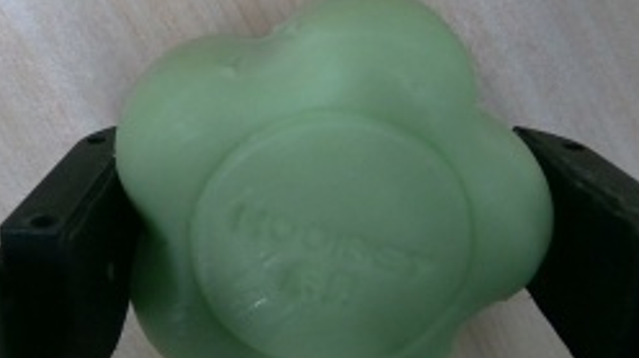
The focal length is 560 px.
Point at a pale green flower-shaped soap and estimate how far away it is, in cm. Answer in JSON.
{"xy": [341, 197], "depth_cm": 6.2}
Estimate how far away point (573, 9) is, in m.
0.109
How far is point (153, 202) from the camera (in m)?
0.069
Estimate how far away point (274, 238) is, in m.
0.063
